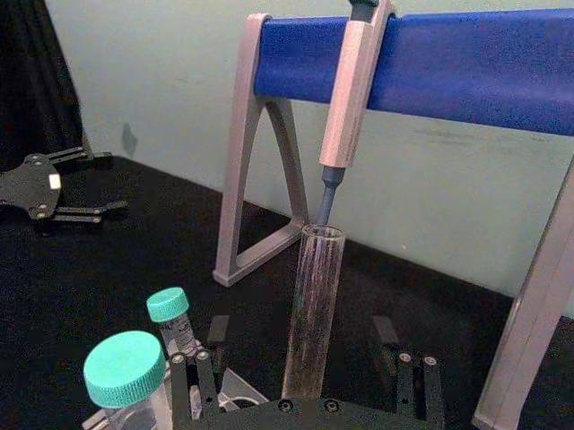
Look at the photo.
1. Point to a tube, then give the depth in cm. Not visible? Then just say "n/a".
x=315, y=304, 14.1 centimeters
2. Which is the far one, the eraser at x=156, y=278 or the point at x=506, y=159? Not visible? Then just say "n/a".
n/a
